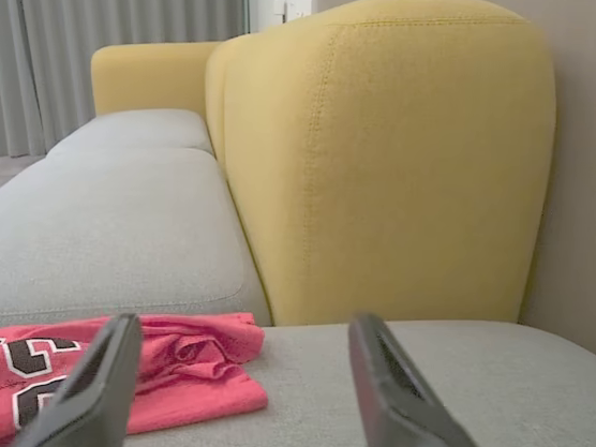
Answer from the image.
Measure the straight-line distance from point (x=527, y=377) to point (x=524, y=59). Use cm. Around 34.2 centimetres
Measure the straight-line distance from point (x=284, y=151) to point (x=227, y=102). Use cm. Around 85.1 centimetres
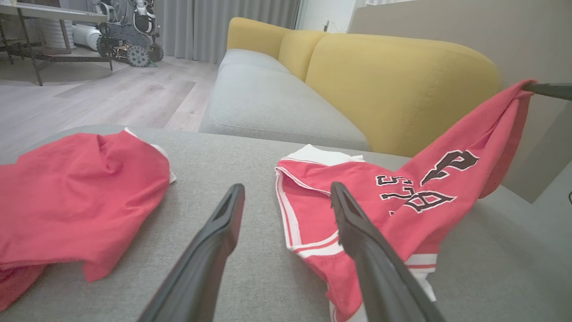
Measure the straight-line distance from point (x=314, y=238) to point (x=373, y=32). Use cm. Around 160.6 centimetres
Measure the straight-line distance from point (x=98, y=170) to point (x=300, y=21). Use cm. Around 344.6 centimetres
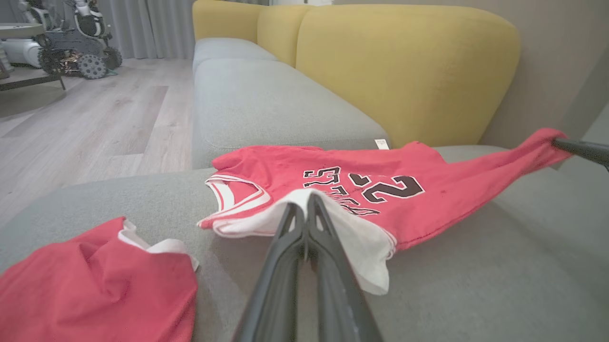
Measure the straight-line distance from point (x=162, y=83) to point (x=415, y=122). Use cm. Around 221.8 centimetres
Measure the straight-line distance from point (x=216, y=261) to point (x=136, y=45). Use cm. Around 364.5 centimetres
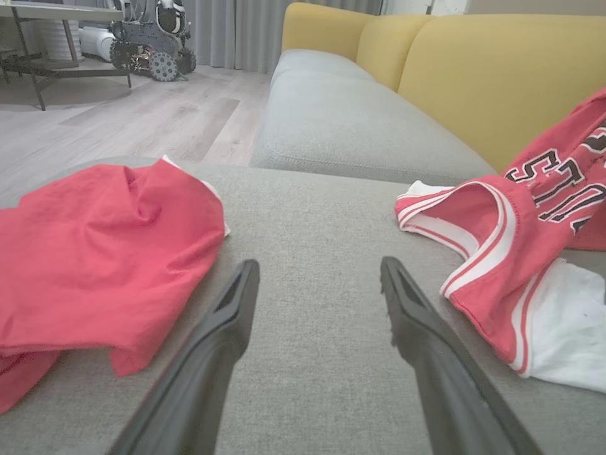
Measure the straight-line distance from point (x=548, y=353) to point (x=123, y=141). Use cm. Around 161.2 centimetres
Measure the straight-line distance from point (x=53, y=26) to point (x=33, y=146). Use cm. Around 190.4 centimetres
